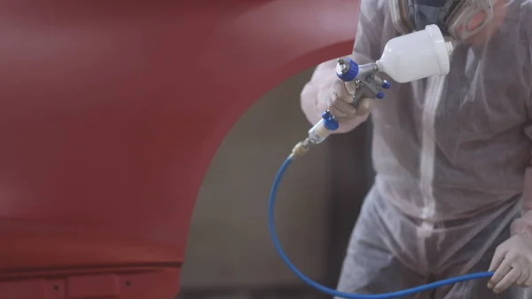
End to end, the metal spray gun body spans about 0.18 metres.
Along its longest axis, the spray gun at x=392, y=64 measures 0.28 metres.
